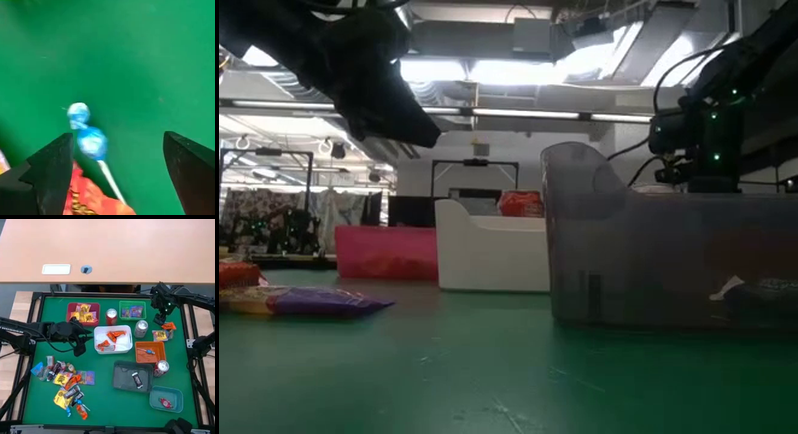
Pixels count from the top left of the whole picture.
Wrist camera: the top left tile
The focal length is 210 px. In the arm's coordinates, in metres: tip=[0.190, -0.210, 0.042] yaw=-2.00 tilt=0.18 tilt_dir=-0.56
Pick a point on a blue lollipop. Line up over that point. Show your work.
Blue lollipop: pixel (90, 143)
Going straight down, the gripper lands at: (109, 121)
Offset right in the image ≈ -0.014 m
Offset up in the image ≈ -0.012 m
Image right, in the arm's axes = (cos(yaw), sin(yaw)) = (cos(-2.00), sin(-2.00)) = (-0.416, -0.909)
Image up, in the arm's axes = (-sin(yaw), cos(yaw)) = (0.909, -0.416)
Move = offset right · image right + offset up · image up = -0.014 · (-0.416, -0.909) + (-0.012) · (0.909, -0.416) = (-0.005, 0.018) m
New position = tip + move = (0.190, -0.210) + (-0.005, 0.018) = (0.185, -0.192) m
Length of the move = √((-0.005)² + 0.018²) = 0.019 m
Already lined up (within 0.02 m)? 0.019 < 0.02, so yes
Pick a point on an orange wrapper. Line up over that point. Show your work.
Orange wrapper: pixel (91, 203)
Going straight down, the gripper lands at: (109, 121)
Offset right in the image ≈ -0.013 m
Offset up in the image ≈ -0.058 m
Image right, in the arm's axes = (cos(yaw), sin(yaw)) = (cos(-2.00), sin(-2.00)) = (-0.416, -0.909)
Image up, in the arm's axes = (-sin(yaw), cos(yaw)) = (0.909, -0.416)
Move = offset right · image right + offset up · image up = -0.013 · (-0.416, -0.909) + (-0.058) · (0.909, -0.416) = (-0.047, 0.036) m
New position = tip + move = (0.190, -0.210) + (-0.047, 0.036) = (0.143, -0.174) m
Length of the move = √((-0.047)² + 0.036²) = 0.059 m
Already lined up (within 0.02 m)? 0.059 ≥ 0.02, so no
